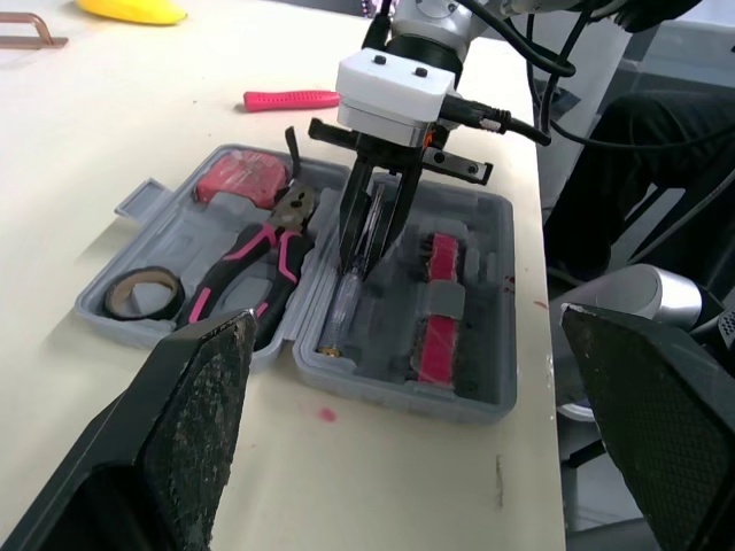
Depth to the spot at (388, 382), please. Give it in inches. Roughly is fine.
about 9in
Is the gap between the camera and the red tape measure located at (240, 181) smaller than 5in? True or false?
false
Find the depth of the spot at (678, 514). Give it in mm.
about 67mm
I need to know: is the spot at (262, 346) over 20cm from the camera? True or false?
true
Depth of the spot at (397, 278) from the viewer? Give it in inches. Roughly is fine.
about 11in
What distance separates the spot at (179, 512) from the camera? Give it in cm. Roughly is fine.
about 6cm
